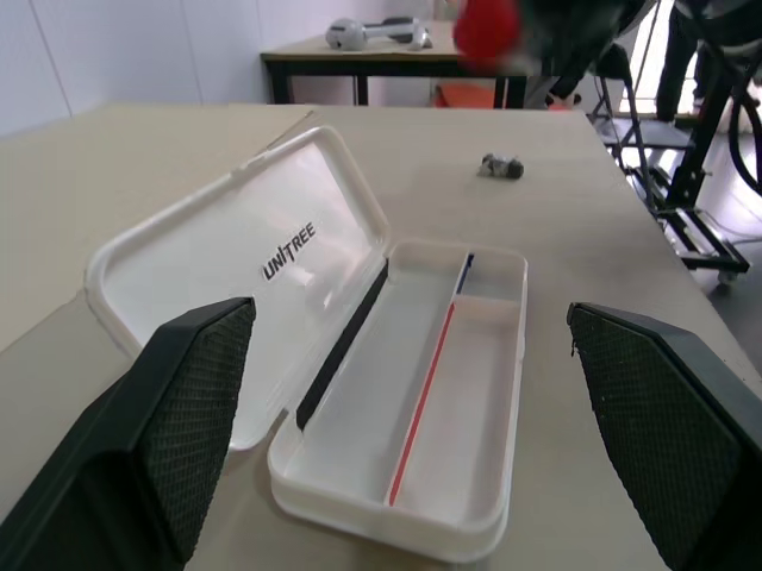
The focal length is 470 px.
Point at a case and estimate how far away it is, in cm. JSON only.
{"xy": [387, 345], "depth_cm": 25.5}
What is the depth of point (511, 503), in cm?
17.8
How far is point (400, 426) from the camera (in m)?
0.21
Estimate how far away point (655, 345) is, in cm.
7.3
